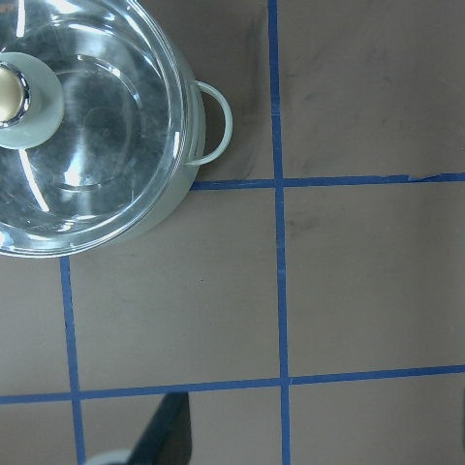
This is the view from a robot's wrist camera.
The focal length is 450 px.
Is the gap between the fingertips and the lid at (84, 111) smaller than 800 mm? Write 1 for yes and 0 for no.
1
